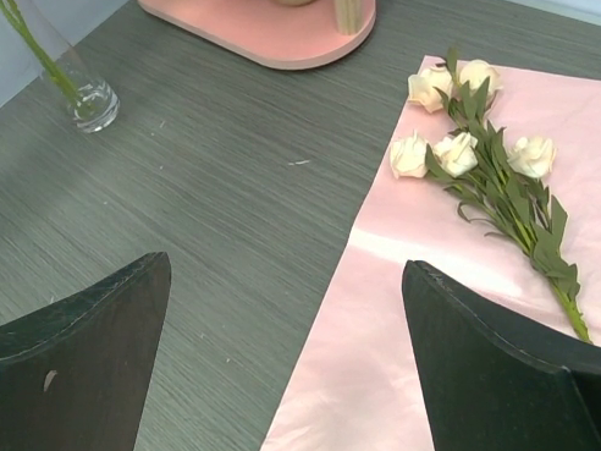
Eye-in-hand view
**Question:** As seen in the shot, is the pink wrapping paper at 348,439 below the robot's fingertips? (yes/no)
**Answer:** Yes.

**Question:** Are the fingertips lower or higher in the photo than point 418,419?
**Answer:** Higher.

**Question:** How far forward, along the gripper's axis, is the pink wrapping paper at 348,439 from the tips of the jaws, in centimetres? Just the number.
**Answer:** 1.8

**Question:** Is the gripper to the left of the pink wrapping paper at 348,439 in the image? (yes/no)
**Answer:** Yes.

